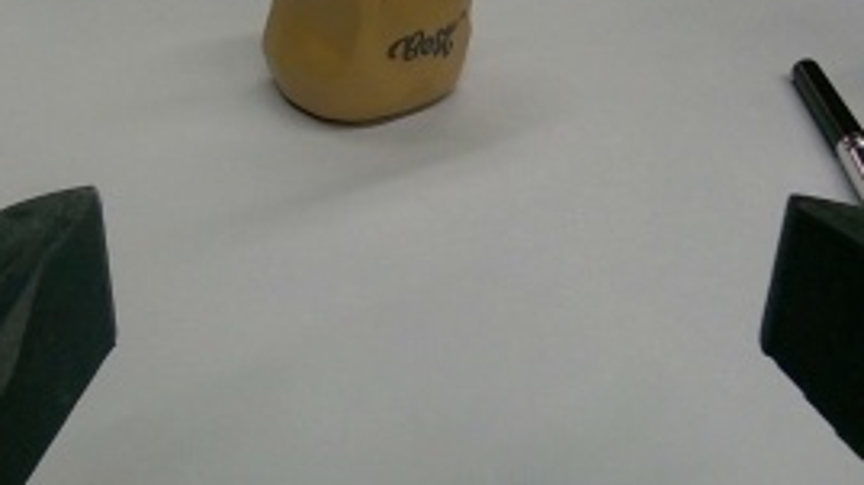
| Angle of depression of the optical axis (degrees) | 40 |
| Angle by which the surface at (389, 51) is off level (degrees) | 86 |
